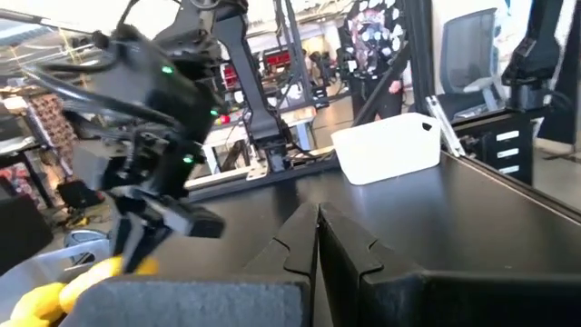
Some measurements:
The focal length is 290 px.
1. What distance is the white basket at pixel (390,150) from the camera at? (Unit: mm)
~545 millimeters
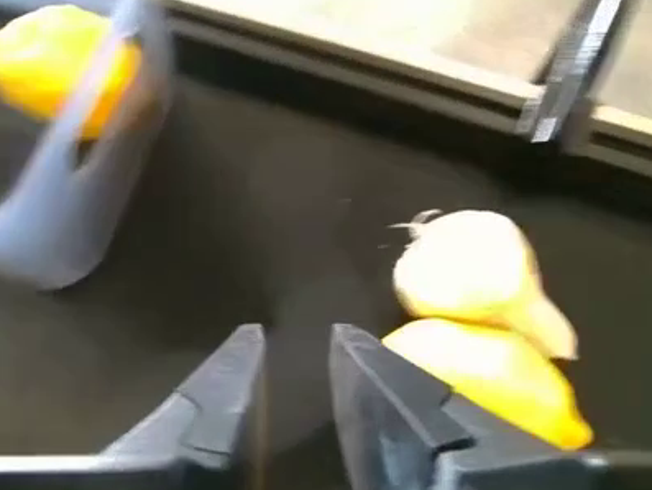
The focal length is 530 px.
2. What distance is the lemon at pixel (495,377) from the camera at? (Unit: mm)
~182 millimeters
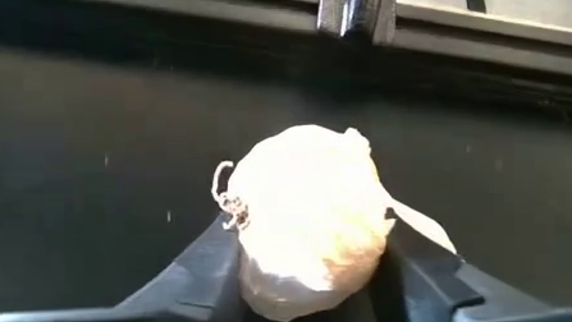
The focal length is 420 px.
3. What distance is the whitish garlic bulb at pixel (310,238) from the camera at? (Unit: mm)
~89 millimeters
